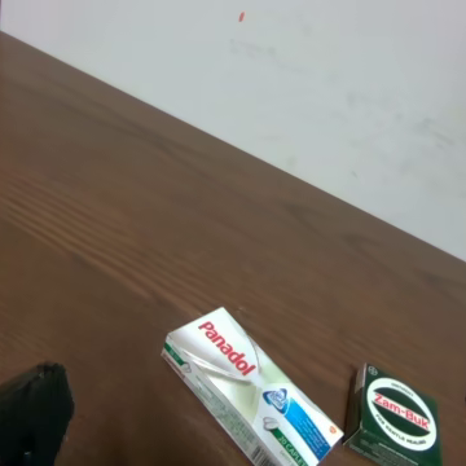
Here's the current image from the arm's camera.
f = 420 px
If the photo were mistakenly rotated 180 degrees and then flipped left-to-right, which side of centre would the dark green Zam-Buk ointment box at (392, 435) be on, right or left?
Answer: right
If the dark green Zam-Buk ointment box at (392, 435) were slid sideways to the nearer side edge of the photo, which edge would it reach, right or left?
Answer: right
